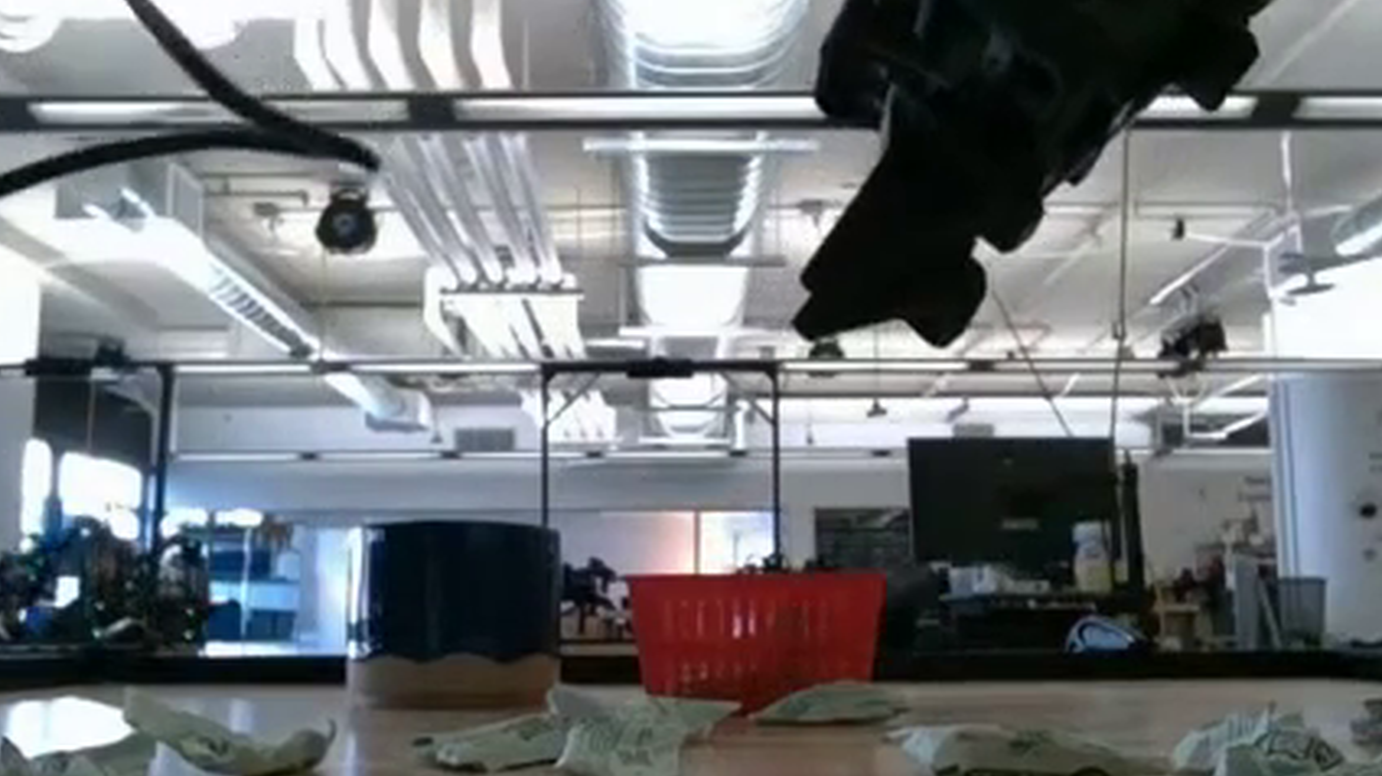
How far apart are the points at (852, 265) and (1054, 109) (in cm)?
8.2
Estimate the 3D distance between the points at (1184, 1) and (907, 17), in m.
0.113
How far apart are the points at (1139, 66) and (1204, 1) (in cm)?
4.2
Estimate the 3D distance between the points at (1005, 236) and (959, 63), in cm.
7.1
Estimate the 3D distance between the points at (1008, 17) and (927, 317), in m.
0.181
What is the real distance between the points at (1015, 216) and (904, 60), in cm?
7.5
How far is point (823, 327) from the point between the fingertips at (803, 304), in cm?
1.7
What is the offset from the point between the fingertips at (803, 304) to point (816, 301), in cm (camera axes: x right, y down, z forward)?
0.7, -0.5, 1.7
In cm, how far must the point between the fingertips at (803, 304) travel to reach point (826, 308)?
2.0
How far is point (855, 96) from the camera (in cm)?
44.3
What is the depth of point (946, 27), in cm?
37.0
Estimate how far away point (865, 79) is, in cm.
43.2
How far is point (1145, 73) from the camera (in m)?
0.415
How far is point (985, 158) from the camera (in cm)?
36.5
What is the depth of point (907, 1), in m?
0.397
